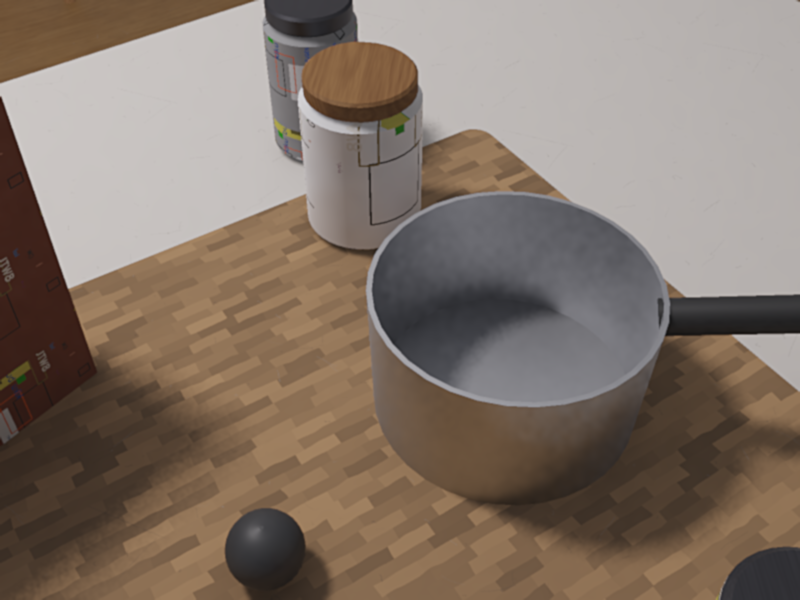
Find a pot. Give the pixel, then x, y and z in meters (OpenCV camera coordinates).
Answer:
(526,338), at (0.084, 0.026, 0.642)

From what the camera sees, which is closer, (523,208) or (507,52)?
(523,208)

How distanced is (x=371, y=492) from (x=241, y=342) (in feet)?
0.481

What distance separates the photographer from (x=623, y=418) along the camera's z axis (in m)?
0.533

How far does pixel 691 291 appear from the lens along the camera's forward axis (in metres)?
0.679

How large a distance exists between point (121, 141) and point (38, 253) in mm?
282

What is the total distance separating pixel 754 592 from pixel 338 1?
1.614 ft

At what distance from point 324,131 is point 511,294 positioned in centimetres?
16.7

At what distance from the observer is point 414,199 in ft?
2.278

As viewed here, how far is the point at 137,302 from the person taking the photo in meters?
0.670

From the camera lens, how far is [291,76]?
71.8cm

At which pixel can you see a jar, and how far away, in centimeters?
(361, 142), 63.1 centimeters

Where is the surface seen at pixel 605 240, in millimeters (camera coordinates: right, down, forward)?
(126, -37, 595)

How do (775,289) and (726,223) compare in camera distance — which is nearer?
(775,289)

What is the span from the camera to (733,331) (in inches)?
20.94

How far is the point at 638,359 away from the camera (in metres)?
0.592

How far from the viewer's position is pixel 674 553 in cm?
53.6

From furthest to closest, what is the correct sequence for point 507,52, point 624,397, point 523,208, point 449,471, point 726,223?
point 507,52
point 726,223
point 523,208
point 449,471
point 624,397

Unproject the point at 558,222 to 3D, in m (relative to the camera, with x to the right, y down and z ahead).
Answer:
(0.100, -0.049, 0.610)
